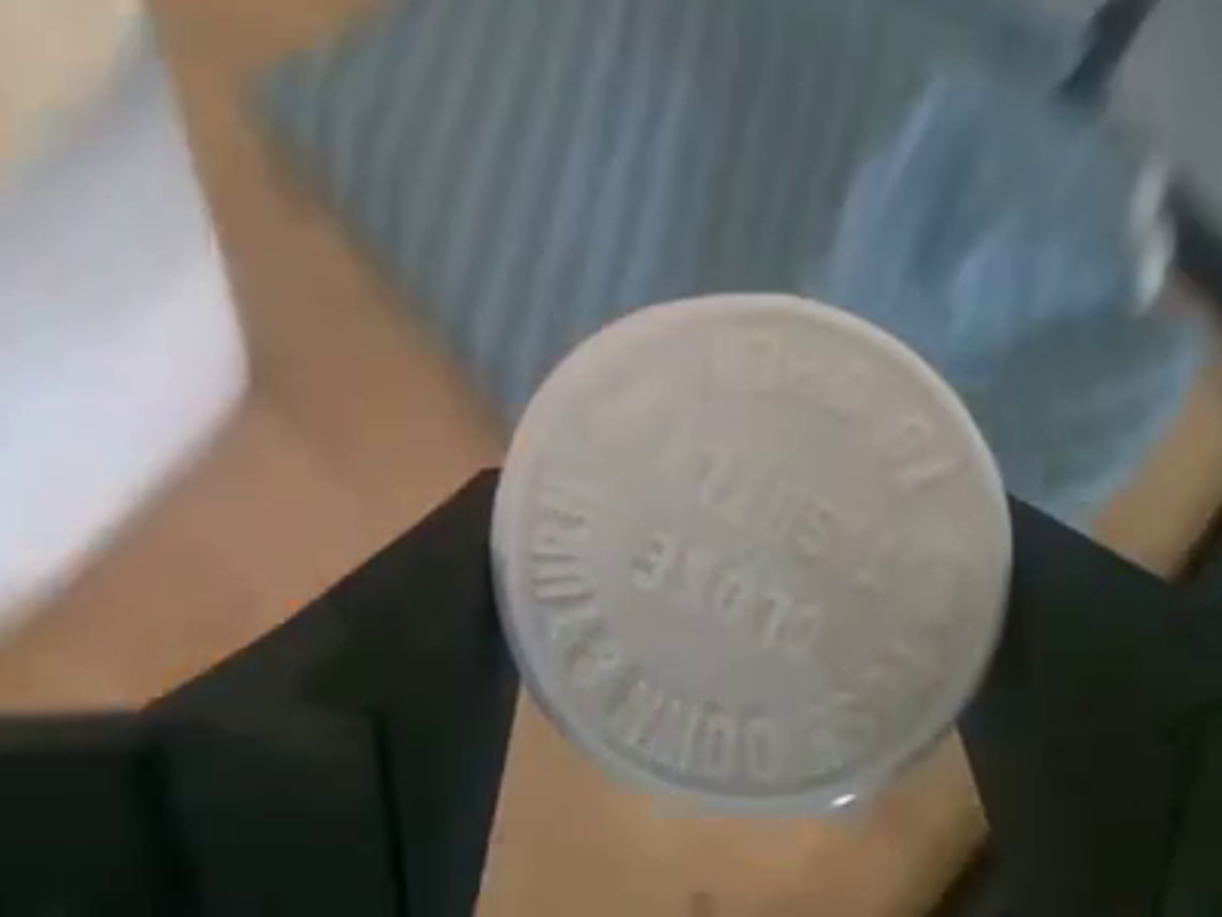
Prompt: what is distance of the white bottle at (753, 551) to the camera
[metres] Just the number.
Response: 0.087

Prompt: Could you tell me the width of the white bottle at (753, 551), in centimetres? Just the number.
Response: 4.3

